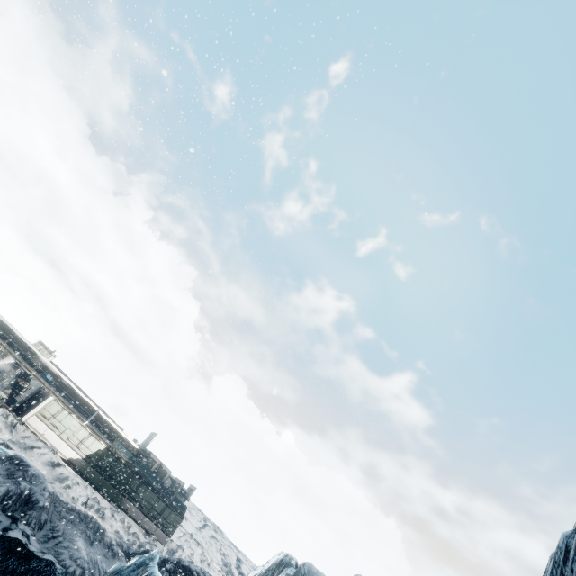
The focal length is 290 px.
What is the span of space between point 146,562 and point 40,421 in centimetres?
2766

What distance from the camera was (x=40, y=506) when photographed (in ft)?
44.8

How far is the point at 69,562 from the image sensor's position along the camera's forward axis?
12.4 m

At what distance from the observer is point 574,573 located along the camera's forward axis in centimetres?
1409

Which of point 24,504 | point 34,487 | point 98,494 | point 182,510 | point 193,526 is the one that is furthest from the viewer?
point 193,526

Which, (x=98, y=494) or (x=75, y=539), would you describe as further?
(x=98, y=494)

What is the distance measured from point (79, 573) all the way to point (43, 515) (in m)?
3.30

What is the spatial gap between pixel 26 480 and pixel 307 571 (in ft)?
53.0

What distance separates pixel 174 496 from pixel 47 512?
66.7 ft

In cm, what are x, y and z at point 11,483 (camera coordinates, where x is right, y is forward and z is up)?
(-1305, 1358, -923)

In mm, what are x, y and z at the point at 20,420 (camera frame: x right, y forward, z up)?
(-23765, 25562, -11783)

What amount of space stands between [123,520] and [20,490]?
1603 centimetres

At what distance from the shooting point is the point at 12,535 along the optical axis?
1174cm

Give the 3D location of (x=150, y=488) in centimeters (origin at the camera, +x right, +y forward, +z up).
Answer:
(-1411, 2961, -2059)

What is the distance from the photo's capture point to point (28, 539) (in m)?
12.1

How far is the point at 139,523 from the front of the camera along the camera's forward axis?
92.6 ft

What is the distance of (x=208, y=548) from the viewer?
41594mm

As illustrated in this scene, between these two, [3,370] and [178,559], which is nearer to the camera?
[178,559]

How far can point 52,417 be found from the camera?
27.3 meters

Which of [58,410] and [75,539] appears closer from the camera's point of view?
[75,539]

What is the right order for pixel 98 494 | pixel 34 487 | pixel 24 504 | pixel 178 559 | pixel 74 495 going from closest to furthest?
pixel 24 504
pixel 34 487
pixel 178 559
pixel 74 495
pixel 98 494

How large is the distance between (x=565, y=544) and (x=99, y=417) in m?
39.0

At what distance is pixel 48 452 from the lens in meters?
24.2
